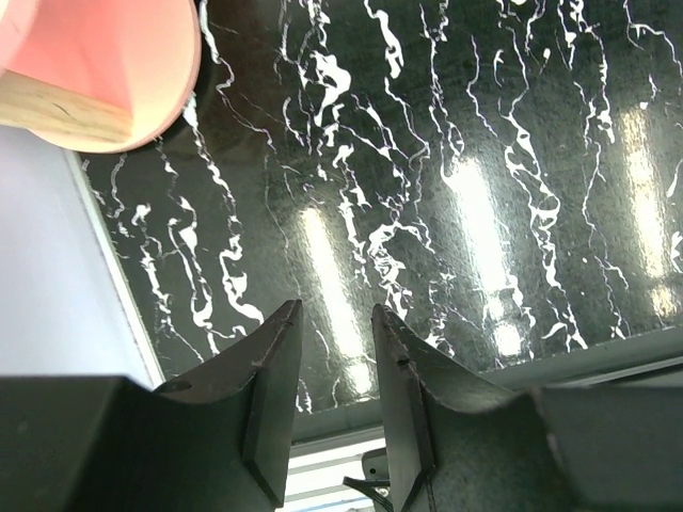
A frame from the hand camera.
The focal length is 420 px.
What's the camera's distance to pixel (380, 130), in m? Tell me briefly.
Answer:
The distance from the camera to pixel (380, 130) is 0.35m.
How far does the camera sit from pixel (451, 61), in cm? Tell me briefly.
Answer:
The distance between the lens and pixel (451, 61) is 34cm.
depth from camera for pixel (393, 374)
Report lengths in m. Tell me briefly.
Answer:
Pixel (393, 374) lies at roughly 0.09m from the camera.
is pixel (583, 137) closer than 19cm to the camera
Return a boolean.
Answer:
False
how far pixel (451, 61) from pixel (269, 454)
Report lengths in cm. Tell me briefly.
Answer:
Measured point to point, pixel (451, 61) and pixel (269, 454) are 34cm apart.
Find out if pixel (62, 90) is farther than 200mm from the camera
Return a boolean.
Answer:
True
